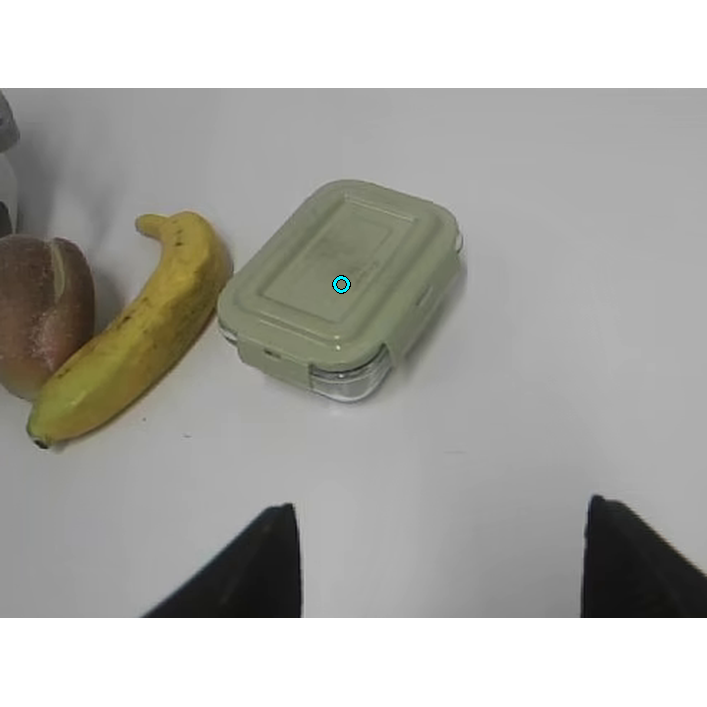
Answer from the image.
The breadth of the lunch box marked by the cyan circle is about 110 millimeters.
